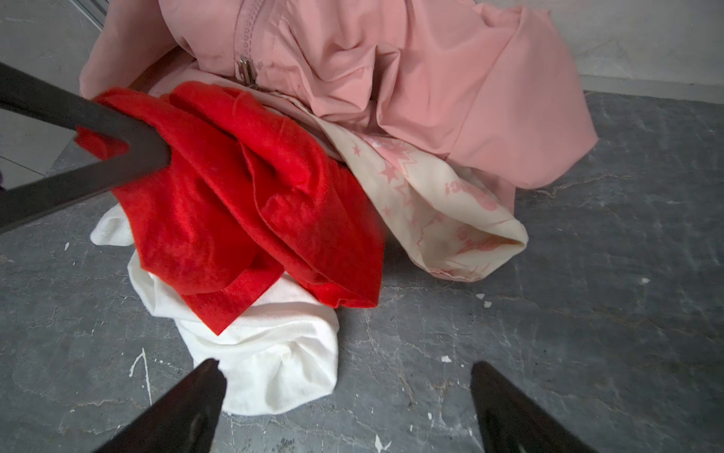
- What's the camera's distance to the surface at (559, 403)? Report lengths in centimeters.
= 17.0
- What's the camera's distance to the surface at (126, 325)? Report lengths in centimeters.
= 27.0
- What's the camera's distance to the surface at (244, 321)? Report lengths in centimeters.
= 18.8
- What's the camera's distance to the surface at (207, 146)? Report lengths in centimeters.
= 12.3
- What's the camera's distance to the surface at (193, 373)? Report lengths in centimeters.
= 8.5
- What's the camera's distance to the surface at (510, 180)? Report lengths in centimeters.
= 18.8
